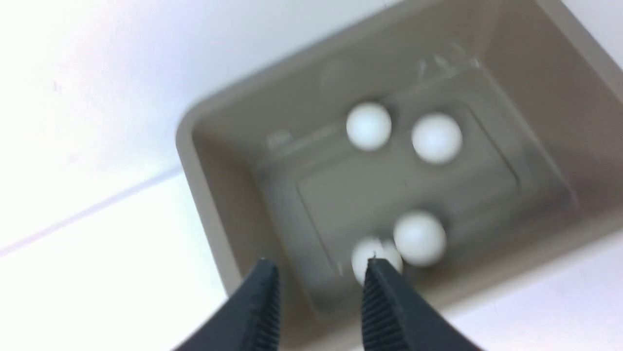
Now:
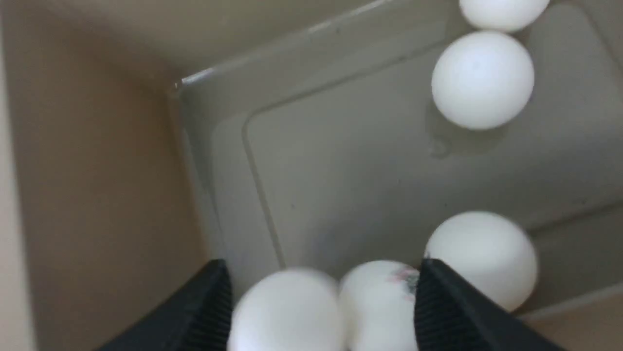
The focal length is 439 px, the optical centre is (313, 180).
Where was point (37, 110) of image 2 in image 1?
[221, 192]
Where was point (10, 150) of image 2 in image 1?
[219, 211]
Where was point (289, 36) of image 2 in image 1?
[322, 137]
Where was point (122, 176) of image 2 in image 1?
[251, 220]
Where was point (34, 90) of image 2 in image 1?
[218, 184]
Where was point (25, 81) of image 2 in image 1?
[215, 180]
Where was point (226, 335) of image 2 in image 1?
on the gripper
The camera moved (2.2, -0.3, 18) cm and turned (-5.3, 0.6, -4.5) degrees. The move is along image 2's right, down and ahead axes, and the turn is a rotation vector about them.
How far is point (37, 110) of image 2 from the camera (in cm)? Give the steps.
Match in image 1: (221, 192)
Lens distortion: small
Corrected for the turn = (221, 192) rotated by (5.3, -0.6, 4.5) degrees = (217, 144)
Disparity in x = 217 - 37 = 180 px
Pixels from centre = 217 - 313 = -96 px
Depth = (focal length · move right - pixels from centre · move ahead) / disparity = (439 · 2.2 - (-96) · 18) / 180 = (965.8 - (-1728)) / 180 = 2693.8 / 180 = 15.0 cm
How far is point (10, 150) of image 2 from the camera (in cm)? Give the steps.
Match in image 1: (219, 211)
Lens distortion: small
Corrected for the turn = (219, 211) rotated by (5.3, -0.6, 4.5) degrees = (214, 163)
Disparity in x = 214 - 10 = 204 px
Pixels from centre = 214 - 313 = -99 px
Depth = (focal length · move right - pixels from centre · move ahead) / disparity = (439 · 2.2 - (-99) · 18) / 204 = (965.8 - (-1782)) / 204 = 2747.8 / 204 = 13.5 cm
